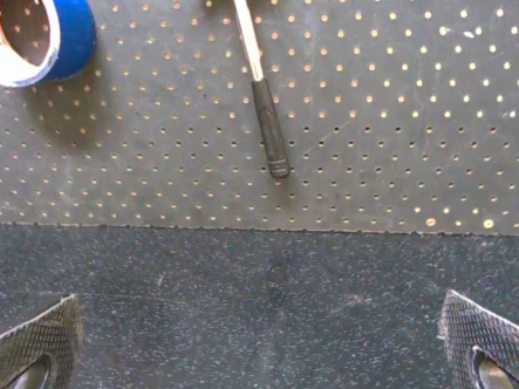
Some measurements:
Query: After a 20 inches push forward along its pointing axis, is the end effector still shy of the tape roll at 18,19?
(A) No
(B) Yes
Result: A
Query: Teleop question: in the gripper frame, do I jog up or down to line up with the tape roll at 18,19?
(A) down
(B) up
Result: B
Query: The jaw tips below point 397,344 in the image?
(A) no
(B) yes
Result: A
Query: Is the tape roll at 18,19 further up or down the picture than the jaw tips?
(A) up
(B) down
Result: A
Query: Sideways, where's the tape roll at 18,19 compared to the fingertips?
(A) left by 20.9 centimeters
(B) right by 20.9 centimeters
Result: A
